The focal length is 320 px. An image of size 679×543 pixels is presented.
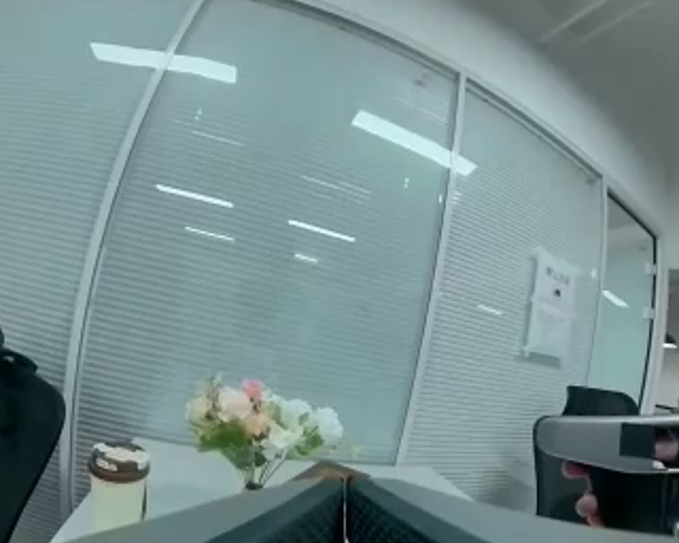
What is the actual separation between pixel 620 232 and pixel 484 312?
1441 mm

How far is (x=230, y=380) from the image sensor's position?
90.9cm

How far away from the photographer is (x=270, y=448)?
42.9 cm

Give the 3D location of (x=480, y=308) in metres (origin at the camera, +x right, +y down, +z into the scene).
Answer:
(0.567, 0.139, 1.223)

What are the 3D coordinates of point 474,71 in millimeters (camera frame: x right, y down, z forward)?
(635, -981, 1393)

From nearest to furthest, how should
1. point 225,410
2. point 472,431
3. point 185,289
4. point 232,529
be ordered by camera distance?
point 232,529 < point 225,410 < point 185,289 < point 472,431

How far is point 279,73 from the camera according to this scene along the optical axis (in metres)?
1.075

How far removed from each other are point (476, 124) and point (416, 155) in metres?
0.399

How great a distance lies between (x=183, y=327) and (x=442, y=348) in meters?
0.894

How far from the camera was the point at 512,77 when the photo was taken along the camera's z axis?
4.894ft

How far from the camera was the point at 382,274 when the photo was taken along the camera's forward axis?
110.5 centimetres

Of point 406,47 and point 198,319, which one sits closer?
point 198,319

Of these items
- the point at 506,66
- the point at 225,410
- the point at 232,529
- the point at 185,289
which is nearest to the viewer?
the point at 232,529

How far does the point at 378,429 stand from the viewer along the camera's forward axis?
1.032 metres

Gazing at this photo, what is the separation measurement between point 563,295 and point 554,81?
1316 millimetres

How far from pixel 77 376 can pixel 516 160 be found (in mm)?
1915

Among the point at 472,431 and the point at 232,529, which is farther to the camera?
the point at 472,431

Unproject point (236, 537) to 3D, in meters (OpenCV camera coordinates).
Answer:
(-0.024, 0.060, 0.057)

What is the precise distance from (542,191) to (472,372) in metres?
0.963

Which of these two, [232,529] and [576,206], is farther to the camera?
[576,206]

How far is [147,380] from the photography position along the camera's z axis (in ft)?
2.731

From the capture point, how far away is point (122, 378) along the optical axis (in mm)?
809

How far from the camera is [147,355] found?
2.766 ft
